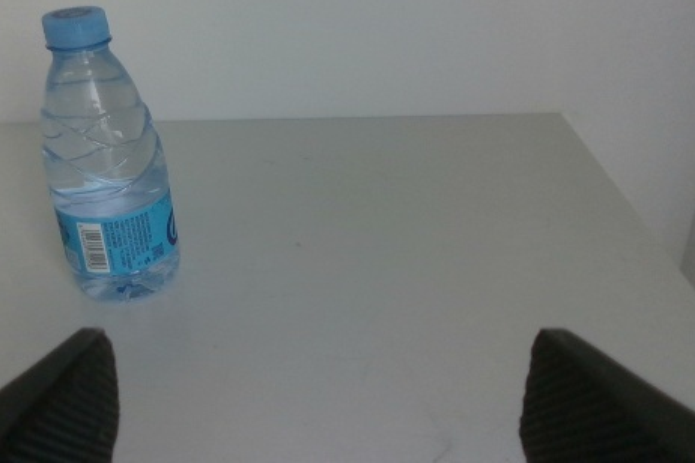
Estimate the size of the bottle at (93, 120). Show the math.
Physical span: about 16.8 cm
Edge pixels: (66, 10), (137, 297)
Apparent span = sqrt((137 - 66)^2 + (297 - 10)^2) = 296 px
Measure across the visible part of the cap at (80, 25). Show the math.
Physical span: about 3.0 cm
Edge pixels: (45, 33), (106, 21)
Apparent span = sqrt((106 - 45)^2 + (33 - 21)^2) = 62 px
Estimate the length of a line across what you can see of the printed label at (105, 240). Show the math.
Physical span: about 6.3 cm
Edge pixels: (64, 247), (174, 229)
Apparent span = sqrt((174 - 64)^2 + (247 - 229)^2) = 111 px
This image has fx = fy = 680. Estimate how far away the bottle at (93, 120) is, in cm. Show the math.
Distance from the camera = focal length * physical span / apparent span = 680 * 16.8 / 296 = 38.6 cm
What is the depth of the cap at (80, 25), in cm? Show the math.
Distance from the camera = focal length * physical span / apparent span = 680 * 3.0 / 62 = 32.9 cm
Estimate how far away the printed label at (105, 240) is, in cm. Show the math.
Distance from the camera = focal length * physical span / apparent span = 680 * 6.3 / 111 = 38.6 cm
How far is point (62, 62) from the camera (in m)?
0.346
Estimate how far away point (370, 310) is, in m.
0.389
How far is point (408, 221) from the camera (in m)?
0.478
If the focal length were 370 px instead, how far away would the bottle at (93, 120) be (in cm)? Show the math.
Distance from the camera = focal length * physical span / apparent span = 370 * 16.8 / 296 = 21.0 cm
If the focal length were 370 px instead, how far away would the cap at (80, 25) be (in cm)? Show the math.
Distance from the camera = focal length * physical span / apparent span = 370 * 3.0 / 62 = 17.9 cm
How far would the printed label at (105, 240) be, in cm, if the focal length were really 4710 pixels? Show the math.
Distance from the camera = focal length * physical span / apparent span = 4710 * 6.3 / 111 = 267.3 cm
